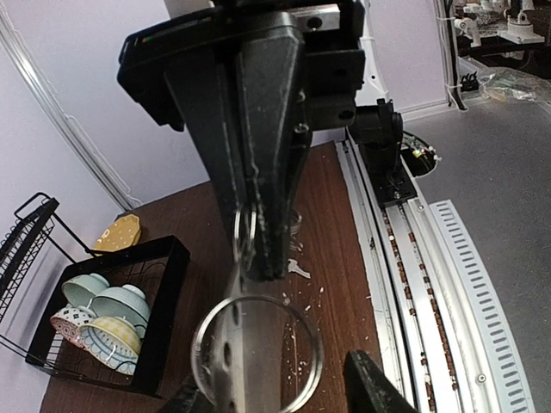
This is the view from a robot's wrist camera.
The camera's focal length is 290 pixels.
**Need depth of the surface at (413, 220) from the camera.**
Looks like 42.3 centimetres.

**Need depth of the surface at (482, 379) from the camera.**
Looks like 23.1 centimetres.

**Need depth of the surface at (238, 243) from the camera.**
Looks like 8.4 centimetres.

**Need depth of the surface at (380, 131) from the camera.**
Looks like 41.6 centimetres.

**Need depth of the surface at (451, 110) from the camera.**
Looks like 58.7 centimetres.

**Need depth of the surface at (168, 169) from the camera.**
Looks like 79.1 centimetres.

